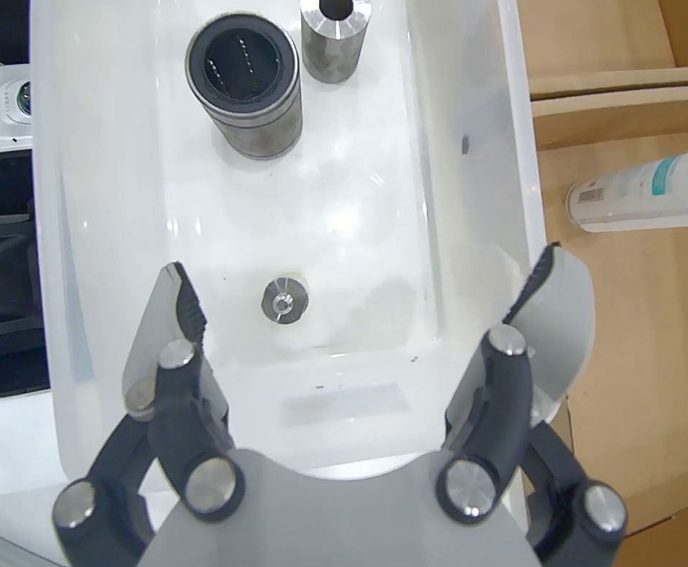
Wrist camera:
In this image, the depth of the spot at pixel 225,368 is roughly 22.9 cm.
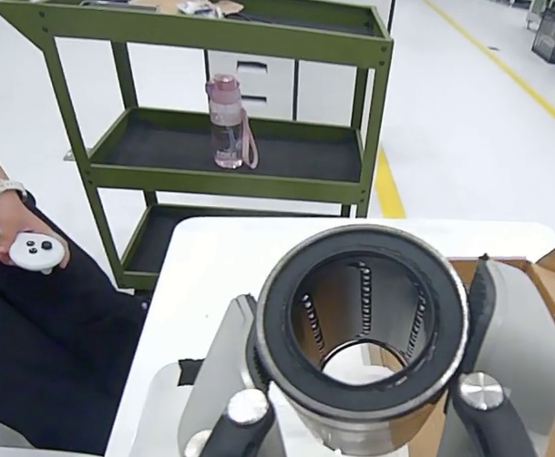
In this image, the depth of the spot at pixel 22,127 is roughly 228.0 cm.
